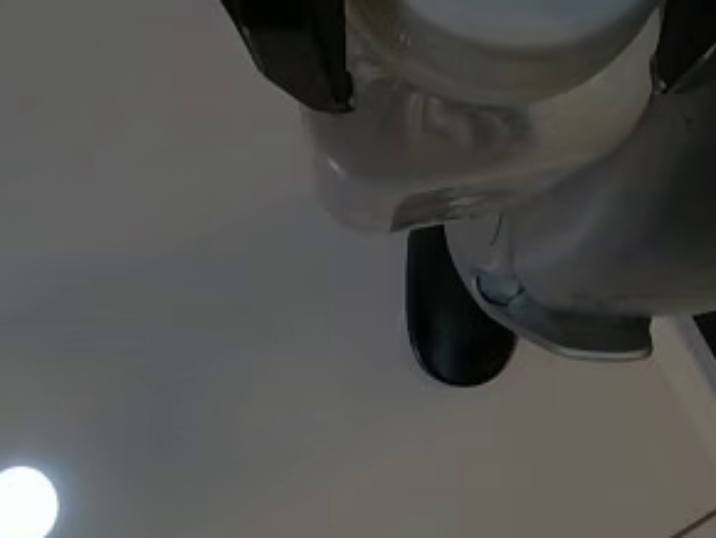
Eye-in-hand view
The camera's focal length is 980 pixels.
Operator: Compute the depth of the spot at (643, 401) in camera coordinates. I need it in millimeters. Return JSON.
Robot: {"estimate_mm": 608}
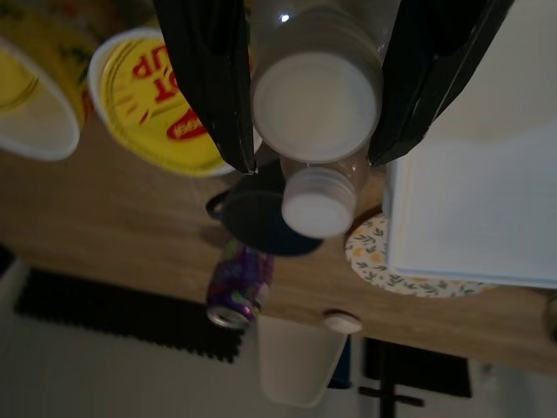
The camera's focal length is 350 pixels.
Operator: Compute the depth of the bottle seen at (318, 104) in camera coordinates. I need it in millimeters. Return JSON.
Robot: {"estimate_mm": 85}
